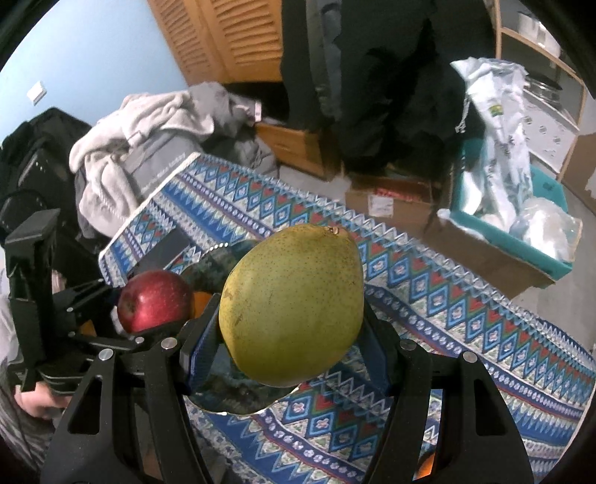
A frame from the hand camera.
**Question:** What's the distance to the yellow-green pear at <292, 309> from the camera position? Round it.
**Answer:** About 7 cm.

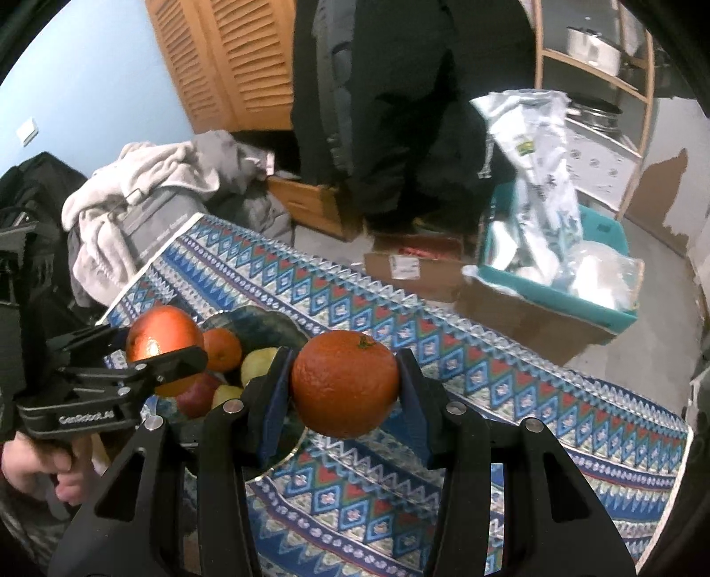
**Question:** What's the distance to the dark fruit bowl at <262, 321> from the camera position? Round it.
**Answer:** About 40 cm.

